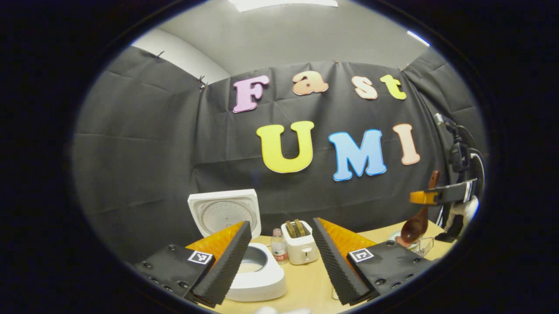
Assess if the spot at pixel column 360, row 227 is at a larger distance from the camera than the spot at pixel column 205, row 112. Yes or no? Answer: No
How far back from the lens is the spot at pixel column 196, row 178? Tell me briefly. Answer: About 955 millimetres from the camera.
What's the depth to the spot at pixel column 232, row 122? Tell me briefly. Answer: Roughly 968 millimetres from the viewpoint.
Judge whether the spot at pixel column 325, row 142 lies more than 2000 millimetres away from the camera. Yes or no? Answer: No
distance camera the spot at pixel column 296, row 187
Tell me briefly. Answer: 856 millimetres.
